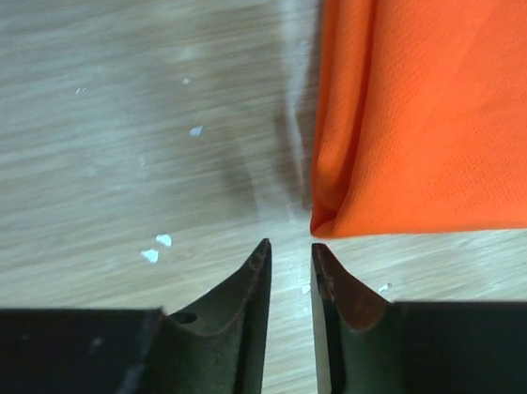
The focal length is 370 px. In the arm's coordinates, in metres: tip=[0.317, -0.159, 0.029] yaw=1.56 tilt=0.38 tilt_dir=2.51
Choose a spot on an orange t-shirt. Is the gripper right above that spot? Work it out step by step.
Orange t-shirt: pixel (451, 107)
Where the gripper would land: (284, 221)
Gap right in the picture ≈ 0.050 m
Gap up in the picture ≈ 0.058 m
Picture right, in the arm's axes = (cos(yaw), sin(yaw)) = (cos(1.56), sin(1.56)) = (0.011, 1.000)
Picture up, in the arm's axes = (-sin(yaw), cos(yaw)) = (-1.000, 0.011)
Move = gap right · picture right + gap up · picture up = 0.050 · (0.011, 1.000) + 0.058 · (-1.000, 0.011) = (-0.057, 0.051) m
New position = tip + move = (0.317, -0.159) + (-0.057, 0.051) = (0.260, -0.108) m
Length of the move = √((-0.057)² + 0.051²) = 0.076 m
Lined up (within 0.02 m)? 0.076 ≥ 0.02, so no
